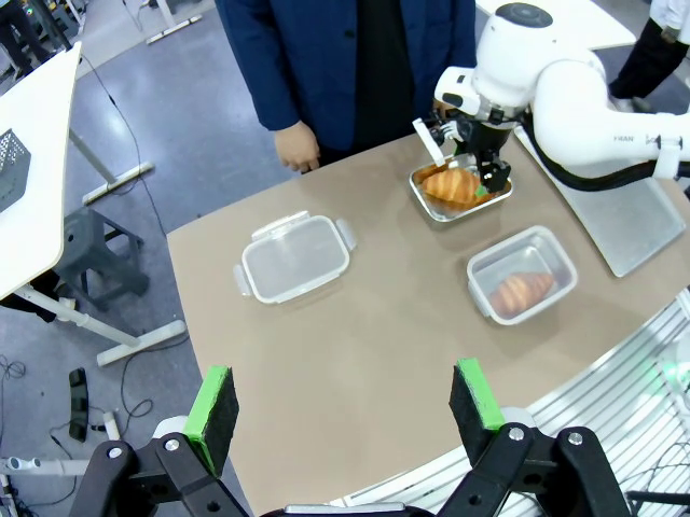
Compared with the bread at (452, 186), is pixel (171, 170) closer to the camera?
nope
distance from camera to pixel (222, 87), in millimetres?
It's 2217 mm away.
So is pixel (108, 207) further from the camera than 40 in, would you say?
yep
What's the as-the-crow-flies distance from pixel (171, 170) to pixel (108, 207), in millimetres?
Around 435 mm, point to point.
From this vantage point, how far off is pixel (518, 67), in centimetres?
The depth is 40.4 cm.
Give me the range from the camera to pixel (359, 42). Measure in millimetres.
The camera is 619 mm from pixel (359, 42).
